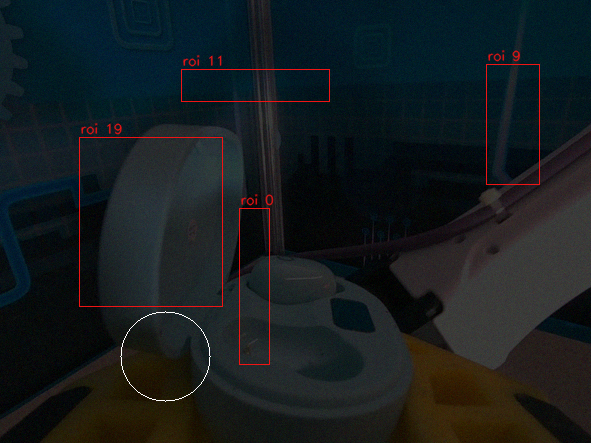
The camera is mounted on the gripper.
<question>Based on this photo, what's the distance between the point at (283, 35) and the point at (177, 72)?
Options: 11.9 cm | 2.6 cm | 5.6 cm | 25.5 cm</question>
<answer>25.5 cm</answer>
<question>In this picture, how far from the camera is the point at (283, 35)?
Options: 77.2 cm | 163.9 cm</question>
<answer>77.2 cm</answer>
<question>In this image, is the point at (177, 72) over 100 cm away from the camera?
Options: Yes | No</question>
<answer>No</answer>
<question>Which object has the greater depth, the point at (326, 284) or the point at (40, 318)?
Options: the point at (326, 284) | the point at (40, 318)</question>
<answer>the point at (40, 318)</answer>
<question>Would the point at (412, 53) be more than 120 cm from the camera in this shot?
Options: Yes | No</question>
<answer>No</answer>
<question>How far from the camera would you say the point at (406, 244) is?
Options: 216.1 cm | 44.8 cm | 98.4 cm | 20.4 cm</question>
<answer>20.4 cm</answer>
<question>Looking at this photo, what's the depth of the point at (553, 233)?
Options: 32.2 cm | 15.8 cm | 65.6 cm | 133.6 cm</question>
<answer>15.8 cm</answer>
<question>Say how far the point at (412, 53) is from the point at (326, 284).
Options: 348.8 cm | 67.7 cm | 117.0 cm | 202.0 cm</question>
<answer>67.7 cm</answer>
